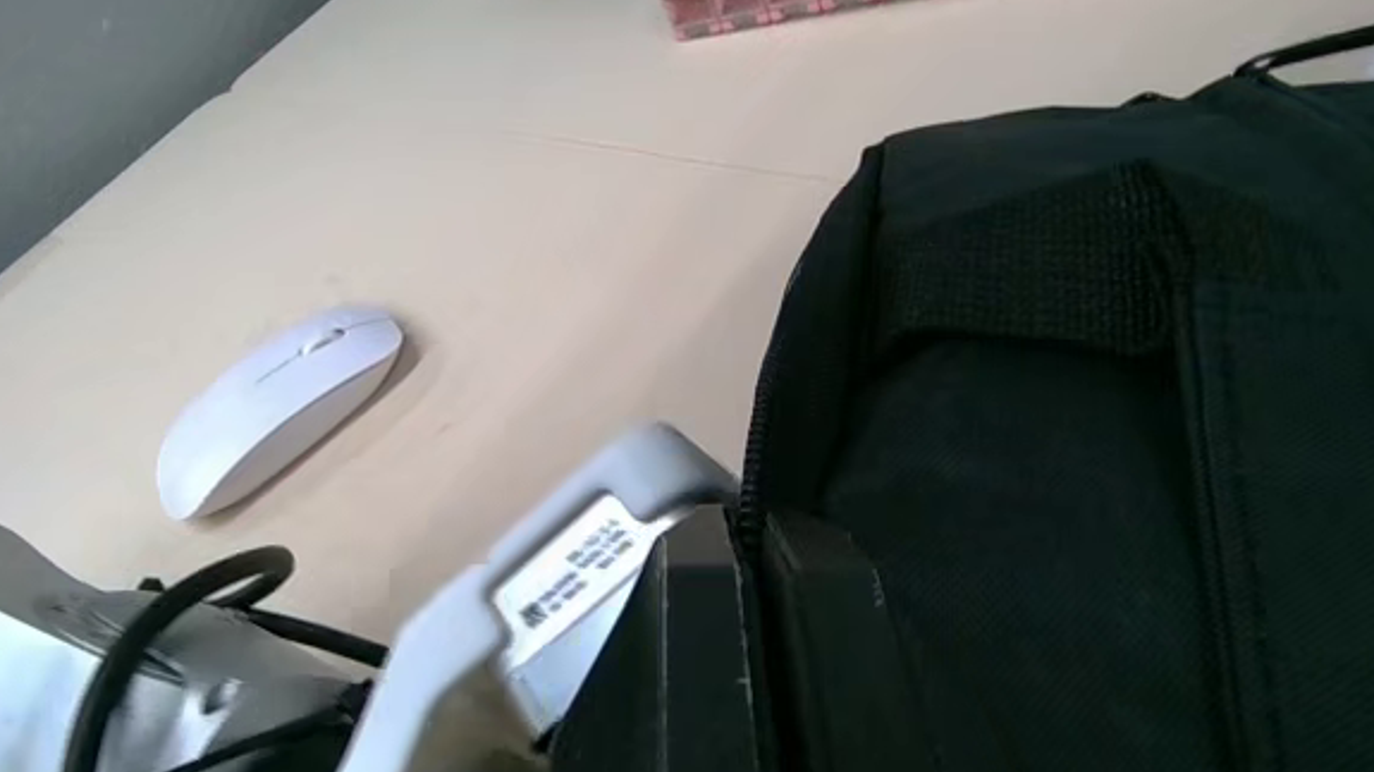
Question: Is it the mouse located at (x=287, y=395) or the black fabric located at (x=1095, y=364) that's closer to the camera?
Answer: The black fabric

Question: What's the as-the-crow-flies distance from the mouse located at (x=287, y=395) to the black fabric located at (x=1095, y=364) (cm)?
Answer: Approx. 30.4 centimetres

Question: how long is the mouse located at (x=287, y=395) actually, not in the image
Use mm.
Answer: Approx. 111 millimetres

